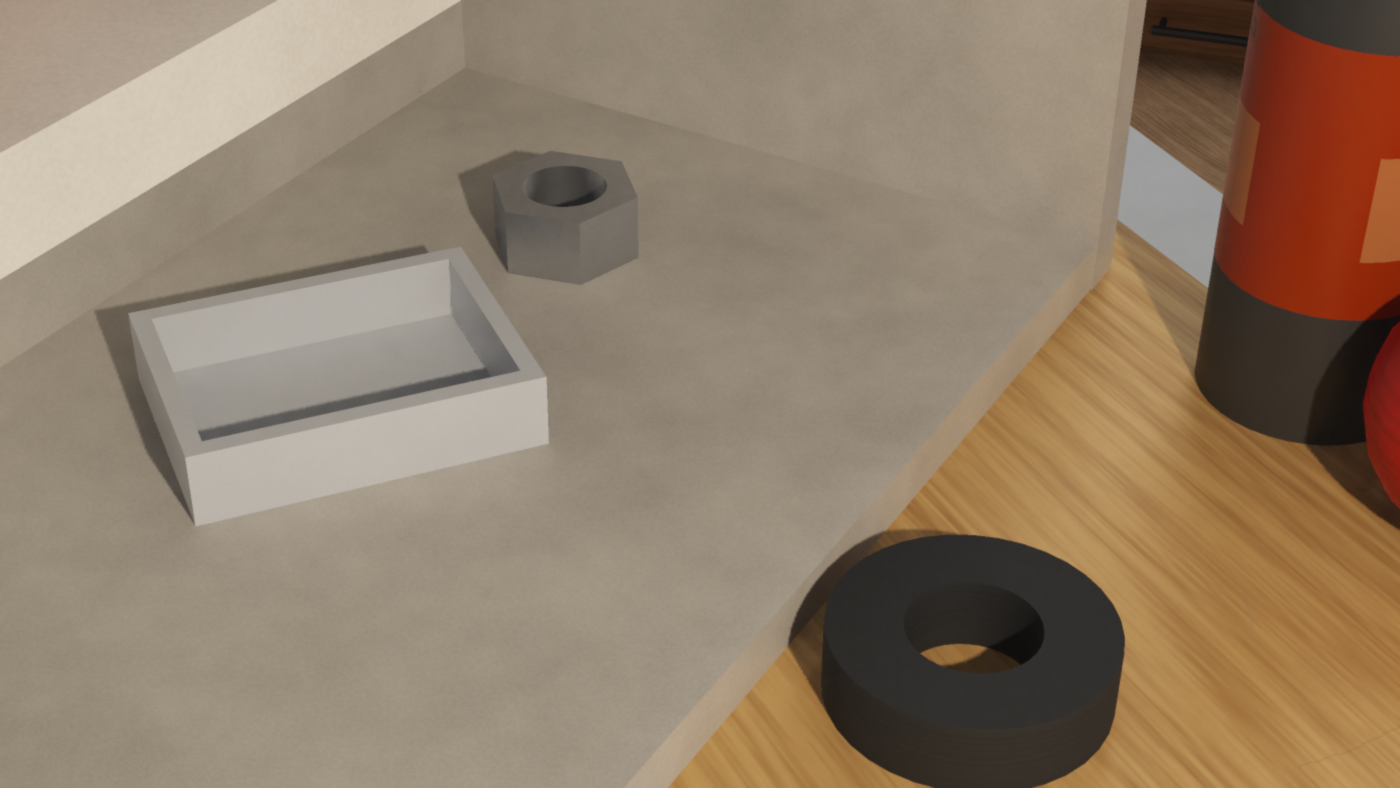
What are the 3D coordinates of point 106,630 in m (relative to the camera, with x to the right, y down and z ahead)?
(-0.136, 0.054, 0.503)

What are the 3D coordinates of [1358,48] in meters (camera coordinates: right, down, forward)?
(0.159, -0.083, 0.530)

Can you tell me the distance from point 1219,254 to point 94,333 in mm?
308

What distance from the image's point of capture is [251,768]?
0.467m

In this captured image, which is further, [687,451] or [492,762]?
[687,451]

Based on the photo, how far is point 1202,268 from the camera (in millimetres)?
676

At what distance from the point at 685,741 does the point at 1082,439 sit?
0.166m

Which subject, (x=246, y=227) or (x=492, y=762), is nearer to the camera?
(x=492, y=762)

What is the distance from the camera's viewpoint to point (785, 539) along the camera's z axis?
533mm

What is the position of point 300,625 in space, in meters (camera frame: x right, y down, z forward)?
(-0.092, 0.053, 0.505)

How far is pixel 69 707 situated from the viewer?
482 millimetres

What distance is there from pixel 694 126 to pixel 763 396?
15.1 cm

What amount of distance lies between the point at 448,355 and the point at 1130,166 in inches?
10.19

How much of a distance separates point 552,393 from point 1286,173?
198 millimetres

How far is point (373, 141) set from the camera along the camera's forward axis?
701 mm

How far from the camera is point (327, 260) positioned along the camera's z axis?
2.099ft

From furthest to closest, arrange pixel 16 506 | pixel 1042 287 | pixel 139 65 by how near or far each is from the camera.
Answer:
1. pixel 1042 287
2. pixel 16 506
3. pixel 139 65

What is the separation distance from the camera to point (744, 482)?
55.2 cm

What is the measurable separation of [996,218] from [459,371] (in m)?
0.178

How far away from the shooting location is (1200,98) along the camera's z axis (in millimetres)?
2455

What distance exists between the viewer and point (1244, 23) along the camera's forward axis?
2487mm

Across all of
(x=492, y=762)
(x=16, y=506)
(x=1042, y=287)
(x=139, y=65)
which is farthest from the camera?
(x=1042, y=287)
